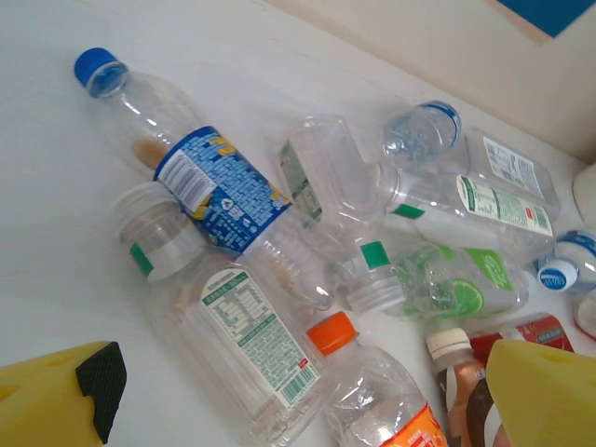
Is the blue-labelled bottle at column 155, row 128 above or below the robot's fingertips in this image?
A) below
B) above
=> B) above
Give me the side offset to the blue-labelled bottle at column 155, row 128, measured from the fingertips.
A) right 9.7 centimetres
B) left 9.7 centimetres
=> B) left 9.7 centimetres
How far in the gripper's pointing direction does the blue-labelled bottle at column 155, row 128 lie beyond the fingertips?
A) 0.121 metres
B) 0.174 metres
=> B) 0.174 metres
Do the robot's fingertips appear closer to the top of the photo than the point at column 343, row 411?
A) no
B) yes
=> B) yes
